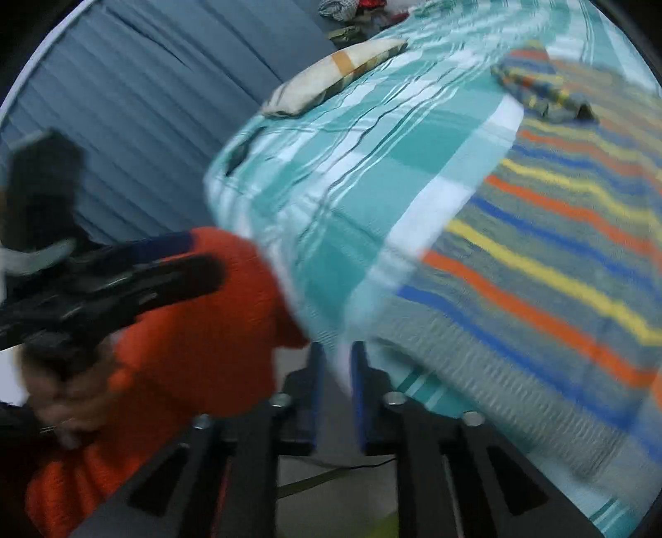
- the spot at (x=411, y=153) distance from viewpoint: 20 centimeters
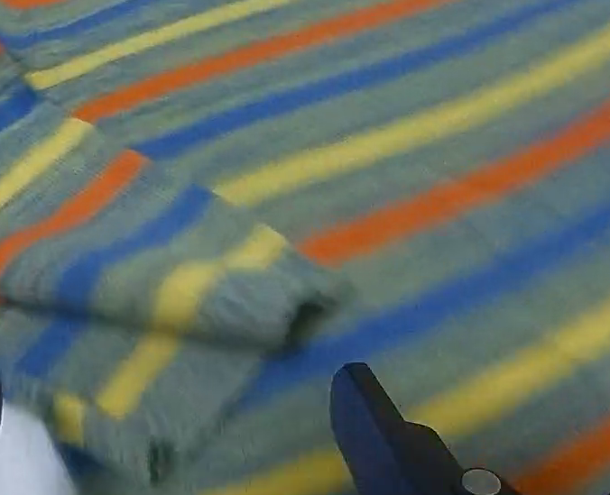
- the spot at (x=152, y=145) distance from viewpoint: 16 centimeters
